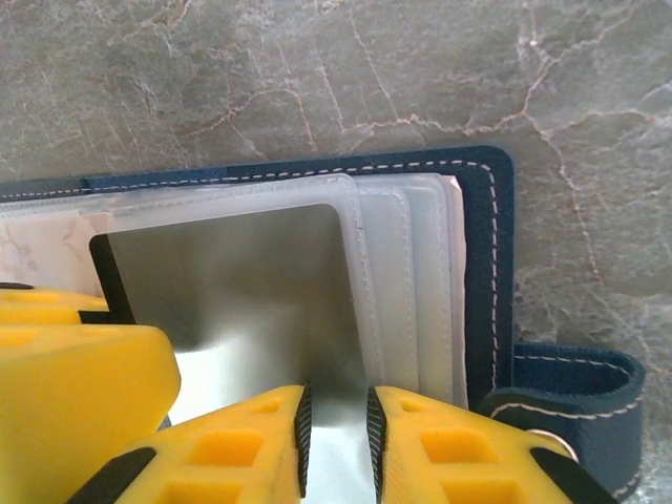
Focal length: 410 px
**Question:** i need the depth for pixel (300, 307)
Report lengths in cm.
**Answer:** 8.7 cm

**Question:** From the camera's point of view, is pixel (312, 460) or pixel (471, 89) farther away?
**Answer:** pixel (312, 460)

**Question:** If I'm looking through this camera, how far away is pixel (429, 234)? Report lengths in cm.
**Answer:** 7.4 cm

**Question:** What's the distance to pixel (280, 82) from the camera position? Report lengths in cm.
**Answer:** 8.4 cm

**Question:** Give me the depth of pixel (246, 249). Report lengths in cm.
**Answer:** 8.6 cm

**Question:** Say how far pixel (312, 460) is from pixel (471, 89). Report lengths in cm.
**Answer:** 9.1 cm

